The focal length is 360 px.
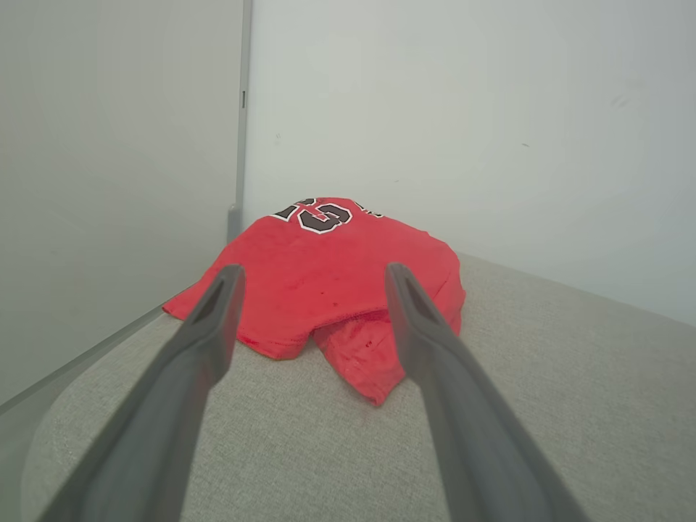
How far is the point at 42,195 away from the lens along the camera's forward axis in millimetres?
469

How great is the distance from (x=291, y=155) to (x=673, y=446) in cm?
77.3

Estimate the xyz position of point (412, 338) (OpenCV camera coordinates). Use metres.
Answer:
(0.014, 0.017, 0.082)

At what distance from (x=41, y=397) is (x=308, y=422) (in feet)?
1.954

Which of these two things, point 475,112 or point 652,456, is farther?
point 475,112

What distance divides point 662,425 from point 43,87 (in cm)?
76.0

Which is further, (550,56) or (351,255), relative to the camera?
(550,56)

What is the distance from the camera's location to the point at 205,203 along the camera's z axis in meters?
0.794

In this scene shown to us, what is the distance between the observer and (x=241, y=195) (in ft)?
2.971

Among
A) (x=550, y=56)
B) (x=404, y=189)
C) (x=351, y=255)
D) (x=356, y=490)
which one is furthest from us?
(x=404, y=189)

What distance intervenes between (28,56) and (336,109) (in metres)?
0.509

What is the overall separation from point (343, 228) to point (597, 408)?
0.278 metres

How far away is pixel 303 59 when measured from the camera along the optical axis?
72.2 centimetres

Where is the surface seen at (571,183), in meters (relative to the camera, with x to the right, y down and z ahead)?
(0.380, -0.133, 0.615)

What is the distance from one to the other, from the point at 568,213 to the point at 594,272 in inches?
4.68

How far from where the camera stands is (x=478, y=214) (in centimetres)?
69.7

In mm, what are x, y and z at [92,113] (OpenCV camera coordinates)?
(-386, -223, 496)

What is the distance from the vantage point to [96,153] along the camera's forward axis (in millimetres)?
524

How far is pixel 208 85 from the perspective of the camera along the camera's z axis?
68.4cm

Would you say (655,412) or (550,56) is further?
(550,56)

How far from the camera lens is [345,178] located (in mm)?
785

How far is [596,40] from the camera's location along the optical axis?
20.96 inches

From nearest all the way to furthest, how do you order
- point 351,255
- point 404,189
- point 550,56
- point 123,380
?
point 123,380 → point 351,255 → point 550,56 → point 404,189
